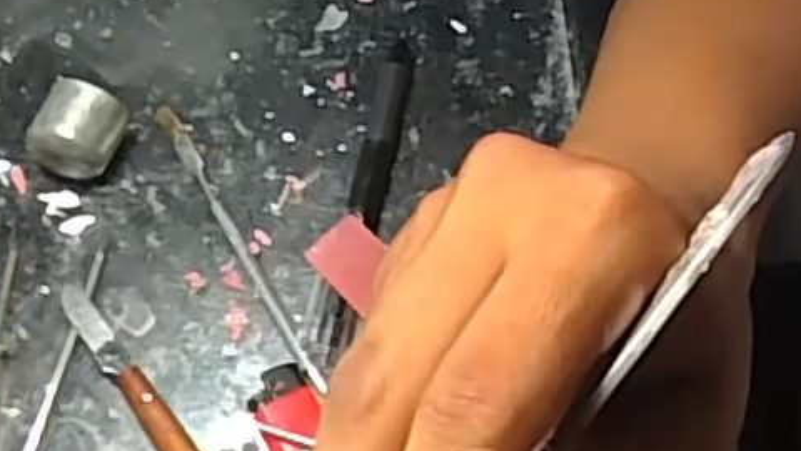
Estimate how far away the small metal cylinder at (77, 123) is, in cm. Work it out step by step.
Opposite edges: (102, 87), (53, 175)
Actual size parallel to the image plane ≈ 3.8 cm
Size in pixels = √((102 - 53)² + (175 - 87)²) = 101 px
Focal length ≈ 1060 px
Depth = focal length · actual size / size in pixels = 1060 · 3.8 / 101 = 39.9 cm
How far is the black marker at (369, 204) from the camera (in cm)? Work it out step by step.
Opposite edges: (403, 39), (321, 363)
Actual size parallel to the image plane ≈ 12.1 cm
Size in pixels = √((403 - 321)² + (363 - 39)²) = 334 px
Depth = focal length · actual size / size in pixels = 1060 · 12.1 / 334 = 38.4 cm
